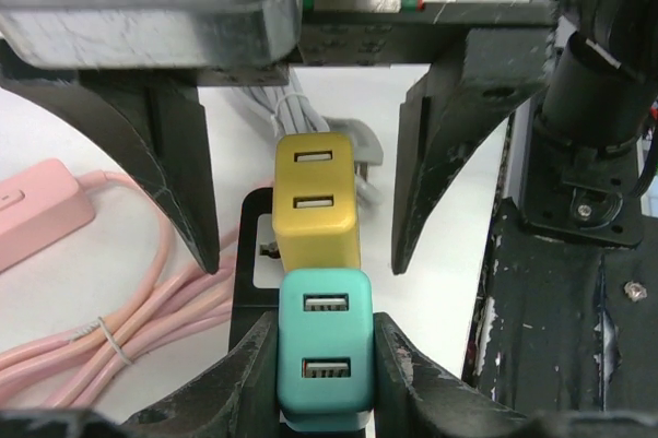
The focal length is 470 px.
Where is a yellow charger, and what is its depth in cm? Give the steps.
Location: (316, 228)
Endpoints: (273, 204), (355, 199)
Span in pixels = √((355 - 273)² + (204 - 199)²) = 82 px
Physical span ≈ 2.5 cm
Depth = focal length · physical span / span in pixels = 470 · 2.5 / 82 = 14.3 cm
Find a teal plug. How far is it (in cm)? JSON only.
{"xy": [326, 295], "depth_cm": 13.1}
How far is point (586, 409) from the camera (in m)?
0.228
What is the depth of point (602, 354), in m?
0.240
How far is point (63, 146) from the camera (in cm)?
34.9
